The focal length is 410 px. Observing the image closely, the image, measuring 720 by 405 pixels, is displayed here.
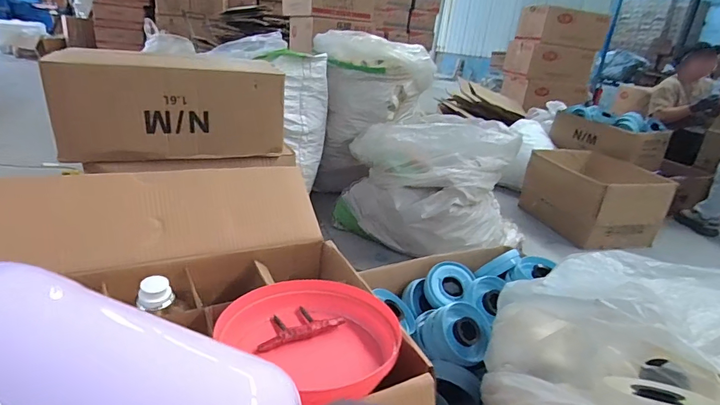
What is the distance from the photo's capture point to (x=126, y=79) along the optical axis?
3.300 feet

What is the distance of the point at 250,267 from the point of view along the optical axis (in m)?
0.76

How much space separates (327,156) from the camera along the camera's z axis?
2.13 metres

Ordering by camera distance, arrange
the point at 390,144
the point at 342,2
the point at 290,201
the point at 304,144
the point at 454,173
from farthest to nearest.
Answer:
the point at 342,2 > the point at 304,144 > the point at 390,144 > the point at 454,173 > the point at 290,201

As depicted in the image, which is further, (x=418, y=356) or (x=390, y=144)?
(x=390, y=144)

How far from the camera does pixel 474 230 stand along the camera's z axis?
1.62 m

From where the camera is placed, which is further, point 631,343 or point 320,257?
point 320,257

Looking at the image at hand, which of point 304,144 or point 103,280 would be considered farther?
point 304,144

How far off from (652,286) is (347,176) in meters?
1.57

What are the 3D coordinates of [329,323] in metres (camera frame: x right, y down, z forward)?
(-0.043, 0.170, 0.578)

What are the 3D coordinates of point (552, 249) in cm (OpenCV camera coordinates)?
(109.9, 27.0, 234.7)

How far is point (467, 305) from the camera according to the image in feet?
3.19

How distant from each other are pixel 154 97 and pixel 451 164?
3.228 feet

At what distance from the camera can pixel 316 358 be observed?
0.53m

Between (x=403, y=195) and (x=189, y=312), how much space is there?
1018mm

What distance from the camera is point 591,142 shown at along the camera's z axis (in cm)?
240.9

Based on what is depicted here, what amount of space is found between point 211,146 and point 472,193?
0.92m

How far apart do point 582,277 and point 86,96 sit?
1170mm

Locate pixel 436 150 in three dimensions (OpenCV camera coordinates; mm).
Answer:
(291, -198, 1563)

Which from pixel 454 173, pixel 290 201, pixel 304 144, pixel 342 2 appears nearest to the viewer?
pixel 290 201

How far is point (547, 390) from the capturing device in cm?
60.2

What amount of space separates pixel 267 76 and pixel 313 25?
1.41m

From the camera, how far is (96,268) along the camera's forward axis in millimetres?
622
